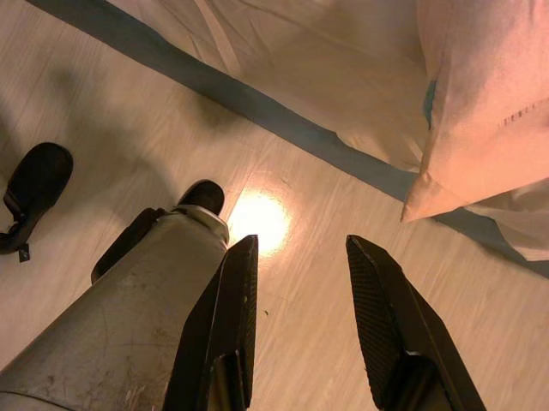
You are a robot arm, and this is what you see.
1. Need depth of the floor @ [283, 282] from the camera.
Measured from the camera, the floor @ [283, 282] is 66.6 centimeters away.
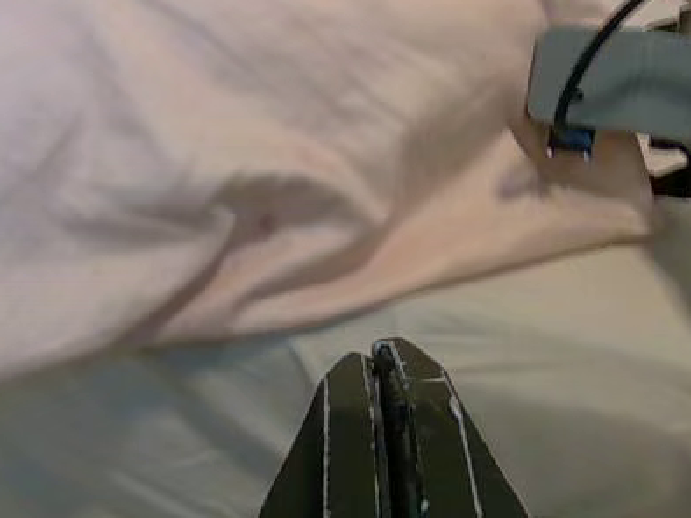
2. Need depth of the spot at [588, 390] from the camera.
Measured from the camera, the spot at [588, 390] is 36.4 centimeters away.
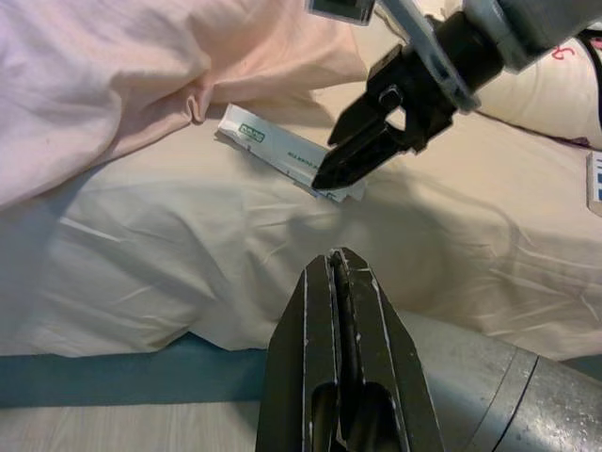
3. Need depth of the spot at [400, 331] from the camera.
Measured from the camera, the spot at [400, 331] is 7.6 centimeters away.
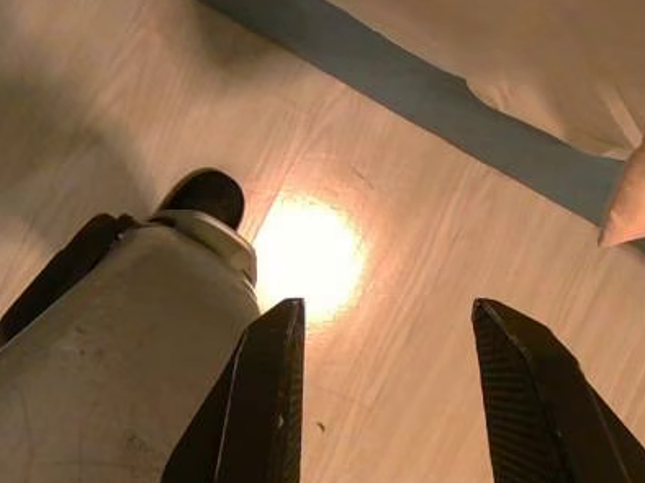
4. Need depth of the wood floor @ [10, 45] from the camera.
Measured from the camera, the wood floor @ [10, 45] is 57.4 centimeters away.
